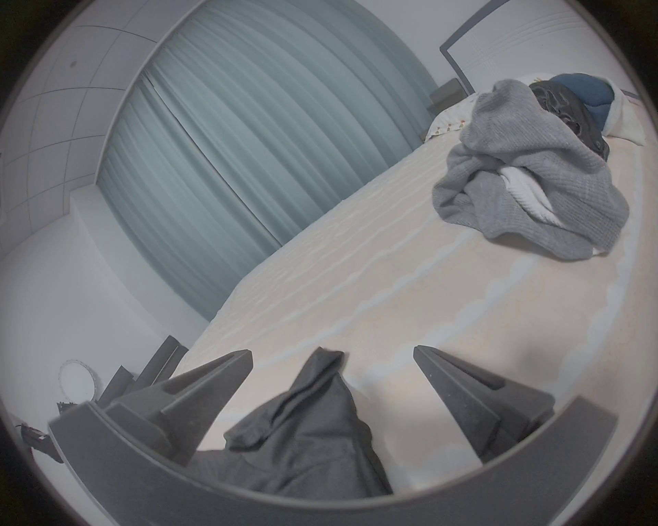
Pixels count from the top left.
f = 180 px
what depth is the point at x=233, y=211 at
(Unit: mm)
The point at x=233, y=211 has a depth from the camera of 1271 millimeters.
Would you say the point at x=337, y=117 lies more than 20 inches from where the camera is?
Yes.
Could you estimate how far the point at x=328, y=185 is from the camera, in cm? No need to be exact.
The distance between the lens and the point at x=328, y=185 is 115 centimeters.
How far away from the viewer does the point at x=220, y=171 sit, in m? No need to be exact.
Along the camera's viewing axis, the point at x=220, y=171 is 1.09 meters out.
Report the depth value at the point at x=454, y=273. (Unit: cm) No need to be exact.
The point at x=454, y=273 sits 14 centimeters from the camera.
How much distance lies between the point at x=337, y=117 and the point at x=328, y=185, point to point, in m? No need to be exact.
The point at x=337, y=117 and the point at x=328, y=185 sit about 0.45 meters from each other.
